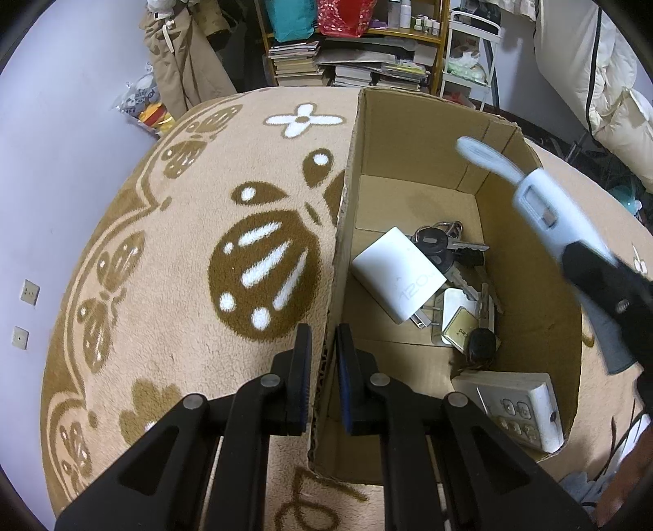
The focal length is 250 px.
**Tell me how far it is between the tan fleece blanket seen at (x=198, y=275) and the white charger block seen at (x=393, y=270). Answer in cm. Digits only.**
17.8

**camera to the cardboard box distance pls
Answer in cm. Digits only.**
24.8

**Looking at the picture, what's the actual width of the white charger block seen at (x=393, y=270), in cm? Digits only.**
6.0

